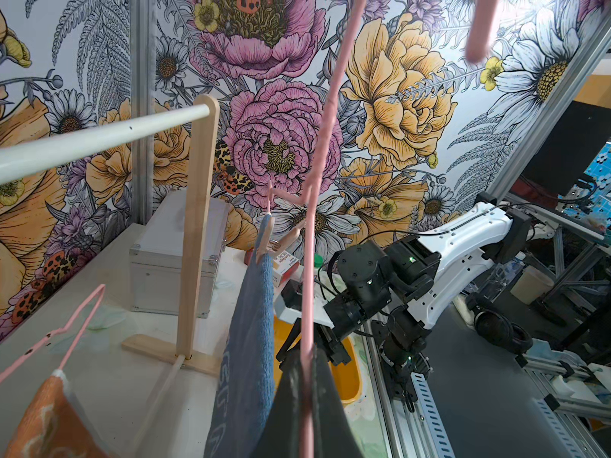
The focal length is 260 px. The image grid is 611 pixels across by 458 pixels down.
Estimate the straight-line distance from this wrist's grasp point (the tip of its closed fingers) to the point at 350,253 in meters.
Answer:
0.291

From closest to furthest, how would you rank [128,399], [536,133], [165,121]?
1. [165,121]
2. [128,399]
3. [536,133]

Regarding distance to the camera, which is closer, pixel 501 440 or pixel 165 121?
pixel 165 121

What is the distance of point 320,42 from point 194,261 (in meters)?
0.554

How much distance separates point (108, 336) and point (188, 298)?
227 millimetres

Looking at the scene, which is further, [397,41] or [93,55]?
[397,41]

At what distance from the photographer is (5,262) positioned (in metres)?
0.437

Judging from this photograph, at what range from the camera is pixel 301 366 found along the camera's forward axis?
84 mm

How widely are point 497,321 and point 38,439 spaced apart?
1038mm

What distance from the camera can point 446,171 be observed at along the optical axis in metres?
0.764

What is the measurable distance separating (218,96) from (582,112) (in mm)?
994

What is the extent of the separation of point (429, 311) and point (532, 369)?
0.556 meters

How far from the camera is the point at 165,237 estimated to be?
534 mm

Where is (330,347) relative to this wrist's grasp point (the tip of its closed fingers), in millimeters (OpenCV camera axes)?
(36, 115, 284)

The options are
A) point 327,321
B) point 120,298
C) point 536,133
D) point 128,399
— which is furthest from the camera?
point 536,133

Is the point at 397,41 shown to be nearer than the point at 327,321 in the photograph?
No

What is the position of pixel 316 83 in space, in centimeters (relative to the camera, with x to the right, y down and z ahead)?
(2.7, -35.1, 65.1)

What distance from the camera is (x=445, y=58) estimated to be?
2.044 feet

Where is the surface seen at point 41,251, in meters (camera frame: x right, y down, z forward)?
(-0.506, 0.041, 0.500)

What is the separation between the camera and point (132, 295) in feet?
1.779

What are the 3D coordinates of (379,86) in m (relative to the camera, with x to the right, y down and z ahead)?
(0.192, -0.347, 0.654)

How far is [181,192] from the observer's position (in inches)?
27.01

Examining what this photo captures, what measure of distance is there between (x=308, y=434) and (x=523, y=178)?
1.030 meters

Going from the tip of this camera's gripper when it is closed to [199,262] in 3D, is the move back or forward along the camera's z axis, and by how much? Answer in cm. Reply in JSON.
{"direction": "forward", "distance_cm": 29.6}

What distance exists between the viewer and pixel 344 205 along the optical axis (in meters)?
0.818

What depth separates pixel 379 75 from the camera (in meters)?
0.641

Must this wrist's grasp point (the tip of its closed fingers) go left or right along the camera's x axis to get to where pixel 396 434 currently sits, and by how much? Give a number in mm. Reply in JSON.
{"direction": "right", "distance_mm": 182}
